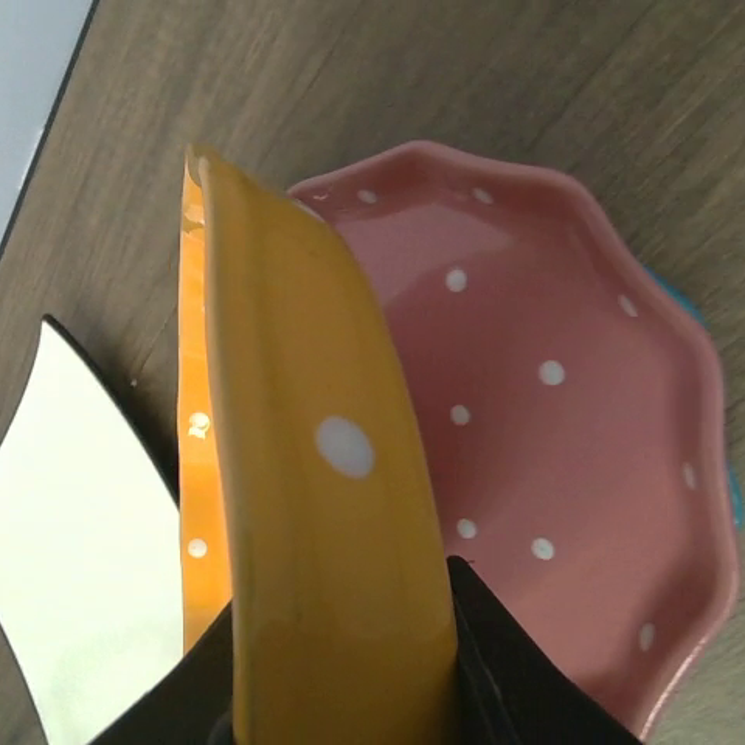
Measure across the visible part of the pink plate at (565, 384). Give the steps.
Physical span ≈ 14.8 cm
Edge pixels: (450, 149), (679, 677)
Span in the image = √((679 − 450)² + (677 − 149)²) = 576 px
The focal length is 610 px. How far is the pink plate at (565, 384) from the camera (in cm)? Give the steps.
Depth = focal length × physical span / span in the image = 610 × 14.8 / 576 = 15.7 cm
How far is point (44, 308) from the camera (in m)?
0.38
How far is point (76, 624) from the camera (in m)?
0.35
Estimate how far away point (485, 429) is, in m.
0.18
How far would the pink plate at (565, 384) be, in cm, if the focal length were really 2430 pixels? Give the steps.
Depth = focal length × physical span / span in the image = 2430 × 14.8 / 576 = 62.4 cm
